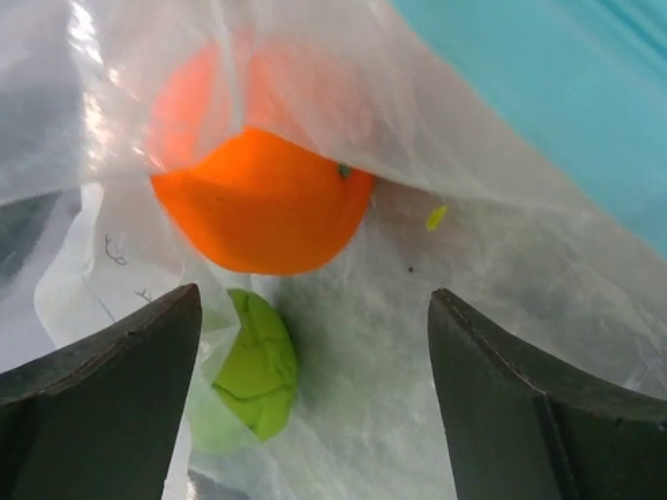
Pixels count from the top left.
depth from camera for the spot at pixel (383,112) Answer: About 17.1 cm.
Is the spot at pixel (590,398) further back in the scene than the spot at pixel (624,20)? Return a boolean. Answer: False
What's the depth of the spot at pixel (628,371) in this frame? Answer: About 13.3 cm.
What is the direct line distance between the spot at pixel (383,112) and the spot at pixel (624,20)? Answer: About 7.4 cm.
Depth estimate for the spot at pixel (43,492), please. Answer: About 7.2 cm.
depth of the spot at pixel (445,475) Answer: About 19.8 cm.
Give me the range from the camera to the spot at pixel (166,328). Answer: About 12.2 cm.
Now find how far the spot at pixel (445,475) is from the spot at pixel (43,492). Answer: About 15.8 cm.
